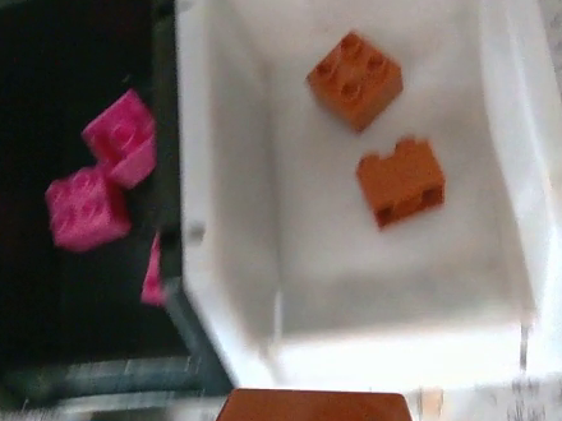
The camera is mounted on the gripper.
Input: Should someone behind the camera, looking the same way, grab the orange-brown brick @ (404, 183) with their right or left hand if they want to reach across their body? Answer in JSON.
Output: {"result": "left"}
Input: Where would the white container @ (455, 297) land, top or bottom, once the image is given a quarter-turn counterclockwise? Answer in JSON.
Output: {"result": "top"}
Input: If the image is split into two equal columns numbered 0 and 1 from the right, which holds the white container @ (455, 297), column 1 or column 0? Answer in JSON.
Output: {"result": "column 0"}
